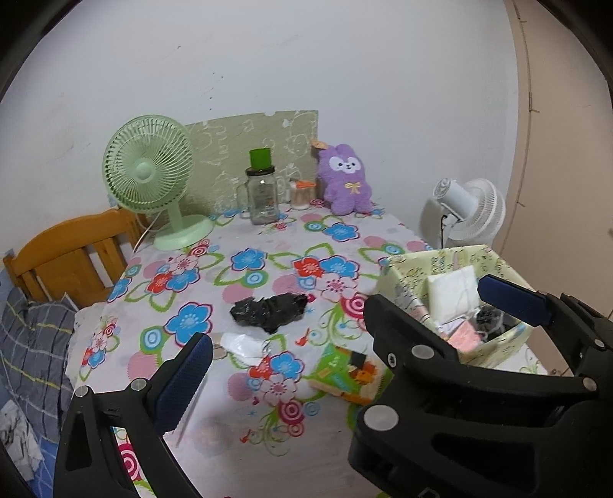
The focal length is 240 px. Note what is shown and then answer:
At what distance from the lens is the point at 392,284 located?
25.3 centimetres

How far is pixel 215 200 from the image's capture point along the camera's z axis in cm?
64.6

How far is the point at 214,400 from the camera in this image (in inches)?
8.78

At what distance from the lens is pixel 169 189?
0.401 meters

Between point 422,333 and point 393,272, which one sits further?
point 393,272

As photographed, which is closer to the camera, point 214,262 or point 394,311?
point 394,311

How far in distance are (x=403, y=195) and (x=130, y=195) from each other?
0.847 metres

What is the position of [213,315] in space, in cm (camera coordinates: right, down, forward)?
(-14.5, 7.2, 33.5)

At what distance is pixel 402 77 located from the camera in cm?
54.0

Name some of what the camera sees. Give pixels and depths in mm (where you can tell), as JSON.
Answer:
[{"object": "purple plush bunny", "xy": [347, 178], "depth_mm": 589}, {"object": "white folded cloth", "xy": [452, 295], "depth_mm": 276}, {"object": "green desk fan", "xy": [149, 172], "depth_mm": 353}, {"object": "pale patterned fabric box", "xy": [510, 337]}, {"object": "wooden chair", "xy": [73, 257]}, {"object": "small jar", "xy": [301, 194], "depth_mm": 624}]

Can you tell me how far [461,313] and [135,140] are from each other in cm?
63.0

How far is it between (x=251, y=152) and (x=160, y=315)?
0.399 metres

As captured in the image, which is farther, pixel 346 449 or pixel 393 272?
pixel 393 272

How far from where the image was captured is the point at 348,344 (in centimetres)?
28.8

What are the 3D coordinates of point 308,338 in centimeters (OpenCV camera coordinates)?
(0.0, 9.2, 30.0)

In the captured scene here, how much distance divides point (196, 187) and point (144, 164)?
0.275 m

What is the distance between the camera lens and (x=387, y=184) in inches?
29.93

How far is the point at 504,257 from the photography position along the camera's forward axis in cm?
97.7
